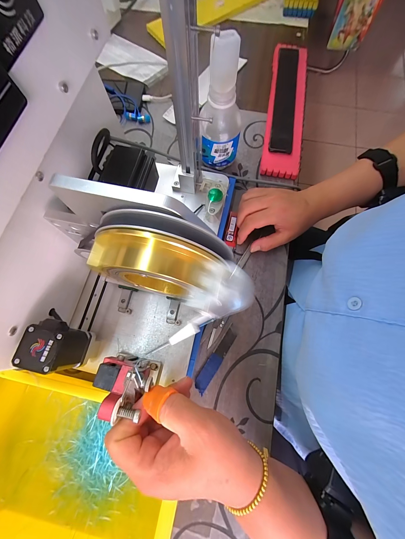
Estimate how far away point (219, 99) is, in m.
0.300
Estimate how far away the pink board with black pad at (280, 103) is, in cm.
43.5
